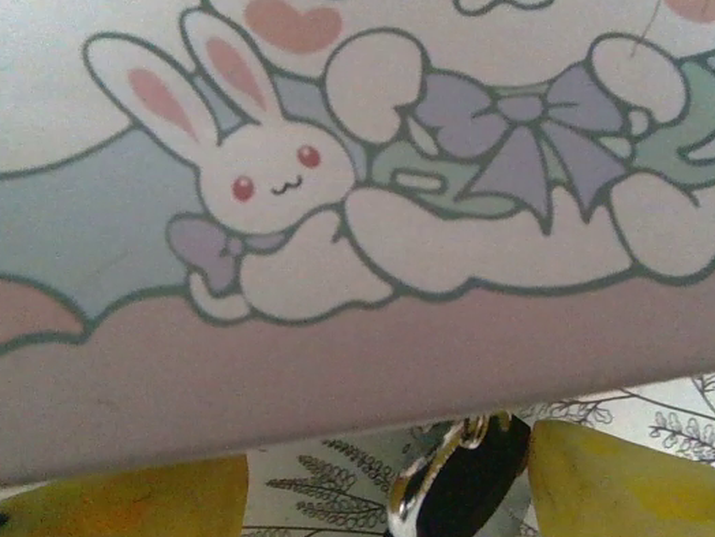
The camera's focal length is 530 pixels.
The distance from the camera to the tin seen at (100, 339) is 4.7 cm.
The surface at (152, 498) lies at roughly 7.1 cm from the camera.
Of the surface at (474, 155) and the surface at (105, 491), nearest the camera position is the surface at (474, 155).
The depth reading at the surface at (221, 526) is 8.3 cm.
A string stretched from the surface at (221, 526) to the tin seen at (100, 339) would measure 4.9 cm.
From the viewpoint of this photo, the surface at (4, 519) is 6.6 cm away.
